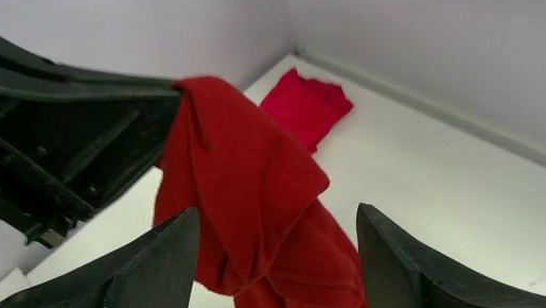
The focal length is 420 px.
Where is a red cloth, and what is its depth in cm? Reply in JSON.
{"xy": [307, 106], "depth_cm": 77.6}
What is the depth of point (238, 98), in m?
0.22
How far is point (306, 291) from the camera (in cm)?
25.8
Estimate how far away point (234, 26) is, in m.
0.84
